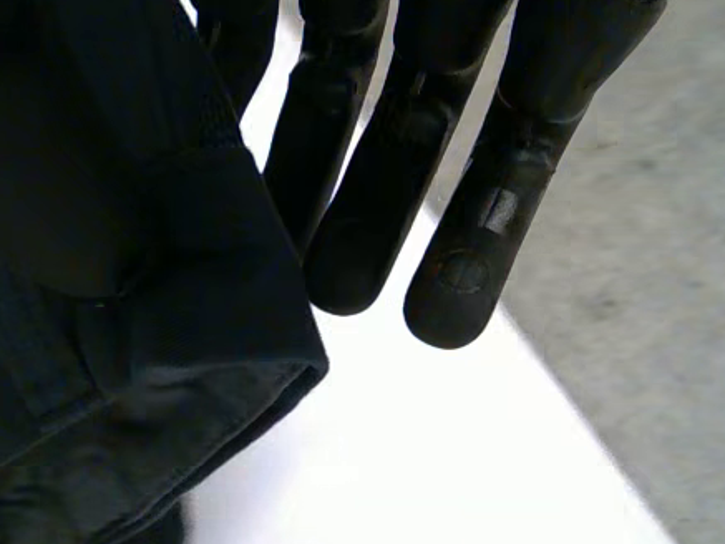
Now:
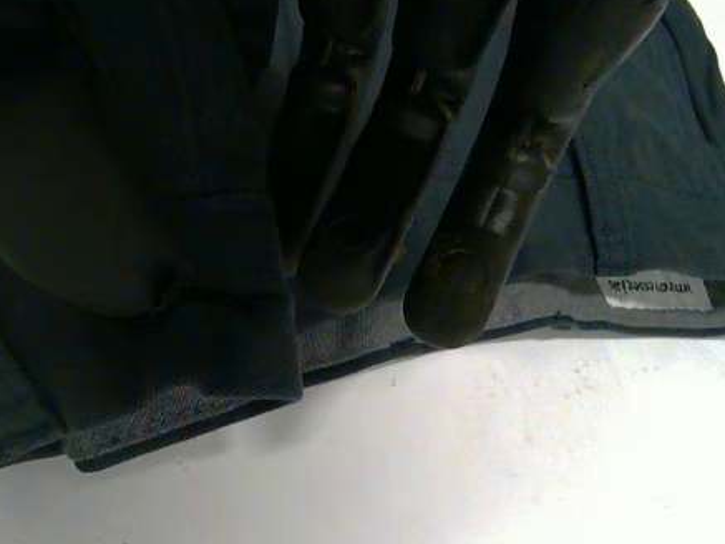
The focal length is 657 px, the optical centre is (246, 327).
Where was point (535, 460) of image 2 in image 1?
out of view
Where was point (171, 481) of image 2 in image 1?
out of view
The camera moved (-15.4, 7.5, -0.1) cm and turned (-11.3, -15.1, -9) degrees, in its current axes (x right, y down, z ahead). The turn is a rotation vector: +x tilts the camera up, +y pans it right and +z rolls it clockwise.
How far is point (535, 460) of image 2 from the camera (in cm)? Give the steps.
Match in image 1: out of view, so can't triangulate
Depth ~ 19.8 cm
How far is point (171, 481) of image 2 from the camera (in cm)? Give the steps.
Match in image 1: out of view, so can't triangulate
Depth ~ 14.7 cm
